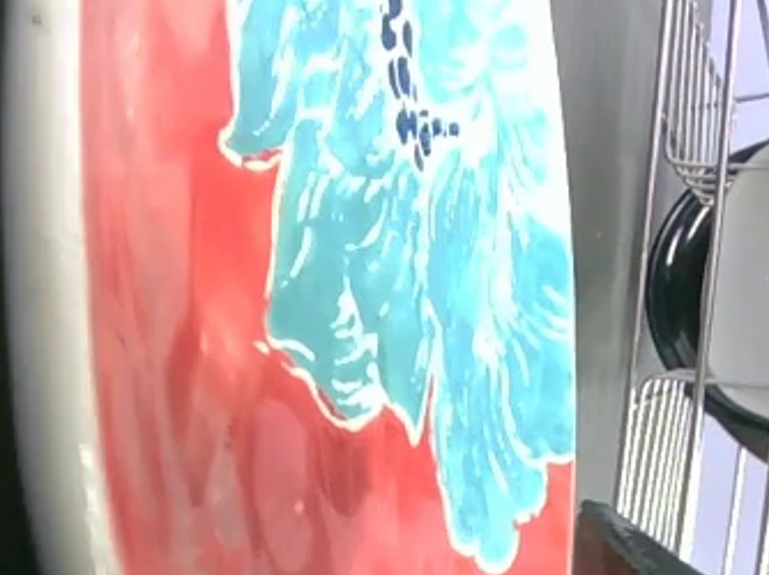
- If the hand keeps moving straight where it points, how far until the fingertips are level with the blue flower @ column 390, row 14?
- Approximately 7.5 cm.
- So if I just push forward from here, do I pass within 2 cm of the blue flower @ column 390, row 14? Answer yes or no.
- no
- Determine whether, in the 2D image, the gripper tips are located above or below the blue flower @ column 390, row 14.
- Below.
